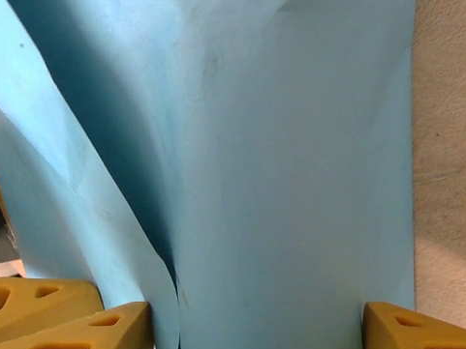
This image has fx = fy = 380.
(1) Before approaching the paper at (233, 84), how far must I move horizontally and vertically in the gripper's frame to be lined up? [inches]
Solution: To center the paper at (233, 84) on the tool axis, the gripper moves 0.2 in left and 2.2 in up.
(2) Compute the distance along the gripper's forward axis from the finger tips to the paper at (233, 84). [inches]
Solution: The fingertips would draw even with the paper at (233, 84) after a forward move of 0.3 in.
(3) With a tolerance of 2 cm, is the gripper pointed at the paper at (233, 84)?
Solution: No.
